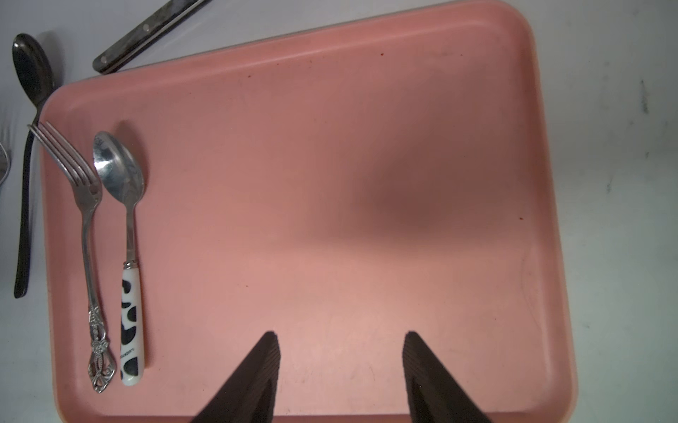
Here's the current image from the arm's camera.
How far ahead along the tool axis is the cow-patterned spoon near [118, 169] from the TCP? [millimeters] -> 115 mm
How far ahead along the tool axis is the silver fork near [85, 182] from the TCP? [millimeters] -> 124 mm
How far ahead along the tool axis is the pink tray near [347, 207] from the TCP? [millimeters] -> 96 mm
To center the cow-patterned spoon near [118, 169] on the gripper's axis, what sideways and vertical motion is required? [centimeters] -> 17.4 cm to the left, 3.1 cm up
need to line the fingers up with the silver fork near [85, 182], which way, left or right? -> left
